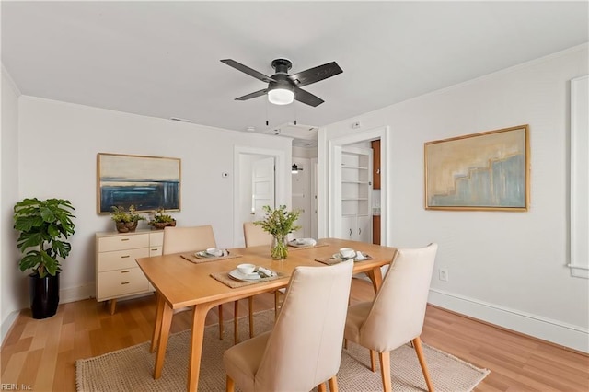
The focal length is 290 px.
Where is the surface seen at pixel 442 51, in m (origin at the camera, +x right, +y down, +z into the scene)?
(1.15, -1.12, 2.27)

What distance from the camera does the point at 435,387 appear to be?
1820mm

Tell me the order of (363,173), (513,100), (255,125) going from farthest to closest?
1. (363,173)
2. (255,125)
3. (513,100)

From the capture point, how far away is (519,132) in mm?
2535

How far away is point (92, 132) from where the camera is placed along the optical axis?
353 cm

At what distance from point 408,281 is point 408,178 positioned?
2105 millimetres

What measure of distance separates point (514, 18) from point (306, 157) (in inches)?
184

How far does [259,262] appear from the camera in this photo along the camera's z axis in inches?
79.6

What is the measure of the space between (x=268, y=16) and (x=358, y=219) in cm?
406

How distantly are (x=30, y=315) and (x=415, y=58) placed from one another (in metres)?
4.35

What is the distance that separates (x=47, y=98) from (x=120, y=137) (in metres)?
0.78

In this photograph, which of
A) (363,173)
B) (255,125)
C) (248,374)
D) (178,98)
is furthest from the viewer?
(363,173)

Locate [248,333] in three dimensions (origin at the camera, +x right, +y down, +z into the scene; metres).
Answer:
(-0.41, 1.22, 2.59)

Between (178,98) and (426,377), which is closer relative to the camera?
(426,377)

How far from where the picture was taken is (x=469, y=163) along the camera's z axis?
2.86m

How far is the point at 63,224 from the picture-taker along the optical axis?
287 cm

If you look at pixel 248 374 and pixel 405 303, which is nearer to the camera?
pixel 248 374

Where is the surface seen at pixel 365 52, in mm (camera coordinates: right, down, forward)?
(550, -1103, 2248)

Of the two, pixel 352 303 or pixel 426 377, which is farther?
pixel 352 303

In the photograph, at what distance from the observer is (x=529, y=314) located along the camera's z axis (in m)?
2.50

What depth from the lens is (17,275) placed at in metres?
3.06

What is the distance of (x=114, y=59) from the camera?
2311mm

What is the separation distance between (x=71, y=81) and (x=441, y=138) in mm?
3706
